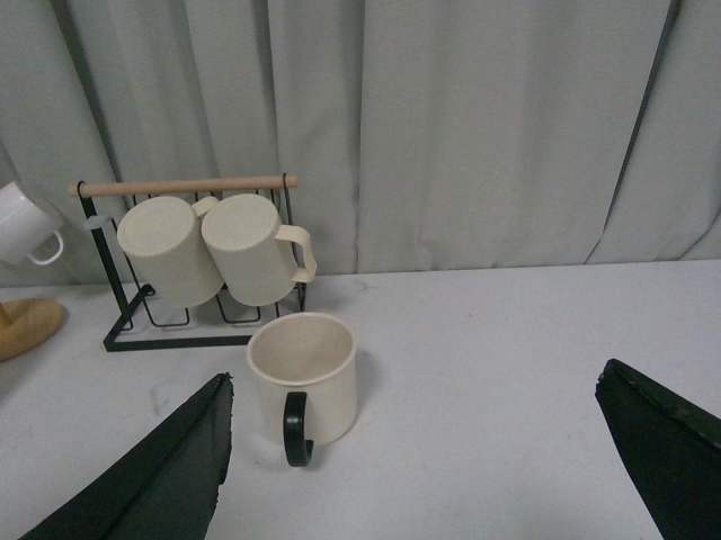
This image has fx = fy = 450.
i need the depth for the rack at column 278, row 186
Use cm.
47.8 cm
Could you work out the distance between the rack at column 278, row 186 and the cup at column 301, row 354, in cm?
17.9 cm
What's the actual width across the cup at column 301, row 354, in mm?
82 mm
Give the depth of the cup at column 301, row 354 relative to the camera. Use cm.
44.6 cm
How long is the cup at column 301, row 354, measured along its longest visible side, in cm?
11.8 cm
